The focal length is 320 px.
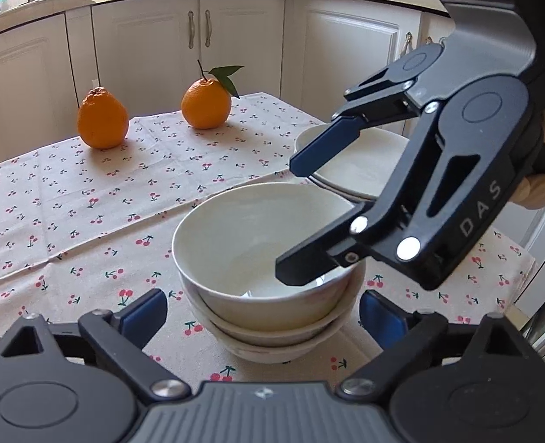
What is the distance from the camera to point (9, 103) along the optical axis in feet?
2.382

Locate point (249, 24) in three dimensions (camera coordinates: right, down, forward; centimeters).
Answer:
(-8.4, -76.0, 108.4)

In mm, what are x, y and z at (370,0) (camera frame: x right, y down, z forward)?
(307, -677, 790)

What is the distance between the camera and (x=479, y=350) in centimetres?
6.5

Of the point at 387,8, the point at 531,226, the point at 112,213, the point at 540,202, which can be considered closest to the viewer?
the point at 540,202

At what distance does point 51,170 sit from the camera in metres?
0.386

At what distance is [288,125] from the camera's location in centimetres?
52.6

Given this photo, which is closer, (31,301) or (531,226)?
(31,301)

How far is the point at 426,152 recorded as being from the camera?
0.111 m

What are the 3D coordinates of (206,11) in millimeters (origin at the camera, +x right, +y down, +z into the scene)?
(-230, -749, 958)

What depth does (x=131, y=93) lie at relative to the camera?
99.4 centimetres

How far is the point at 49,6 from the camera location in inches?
24.16

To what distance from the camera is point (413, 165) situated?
0.107m

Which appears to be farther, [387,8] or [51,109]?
[51,109]

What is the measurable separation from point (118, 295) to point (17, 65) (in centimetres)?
96.2

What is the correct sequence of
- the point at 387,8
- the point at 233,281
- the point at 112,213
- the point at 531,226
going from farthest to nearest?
the point at 387,8 → the point at 531,226 → the point at 112,213 → the point at 233,281

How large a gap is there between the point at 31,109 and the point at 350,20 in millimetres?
1092

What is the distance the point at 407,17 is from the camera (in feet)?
2.368

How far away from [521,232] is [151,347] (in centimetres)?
92.1

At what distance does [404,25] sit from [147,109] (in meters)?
0.909

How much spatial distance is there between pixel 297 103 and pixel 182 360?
1267 millimetres

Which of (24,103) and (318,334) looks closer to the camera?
(318,334)

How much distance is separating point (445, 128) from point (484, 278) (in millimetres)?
242
